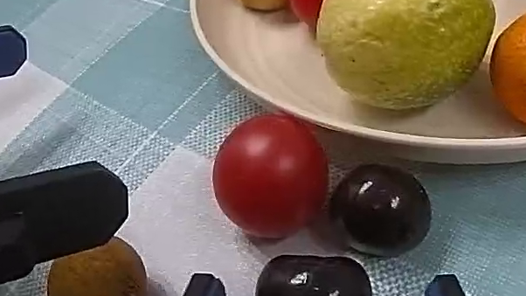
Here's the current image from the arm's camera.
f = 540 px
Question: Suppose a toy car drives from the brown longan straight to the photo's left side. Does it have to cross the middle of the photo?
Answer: no

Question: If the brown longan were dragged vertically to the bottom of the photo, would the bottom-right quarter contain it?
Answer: no

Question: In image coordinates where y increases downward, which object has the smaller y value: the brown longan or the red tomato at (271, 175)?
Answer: the red tomato

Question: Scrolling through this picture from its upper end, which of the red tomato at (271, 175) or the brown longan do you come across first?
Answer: the red tomato

